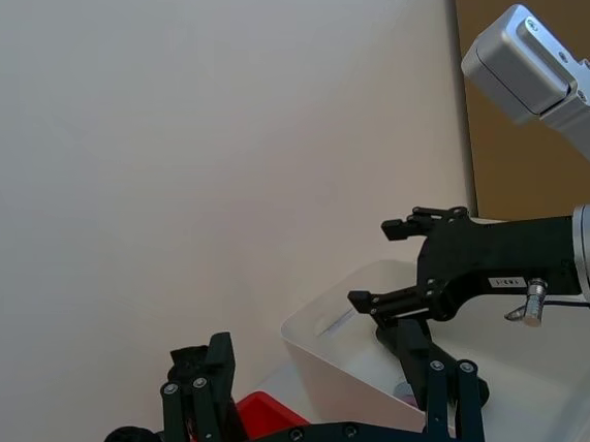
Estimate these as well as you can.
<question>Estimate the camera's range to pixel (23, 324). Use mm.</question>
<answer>Roughly 378 mm</answer>
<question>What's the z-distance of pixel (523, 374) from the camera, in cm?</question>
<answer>Roughly 46.9 cm</answer>
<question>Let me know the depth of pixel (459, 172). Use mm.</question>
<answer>Roughly 848 mm</answer>
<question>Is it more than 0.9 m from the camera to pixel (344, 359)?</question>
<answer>No</answer>
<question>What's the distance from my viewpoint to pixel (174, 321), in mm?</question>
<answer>Roughly 475 mm</answer>
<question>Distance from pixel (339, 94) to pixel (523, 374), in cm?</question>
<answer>Roughly 43.7 cm</answer>
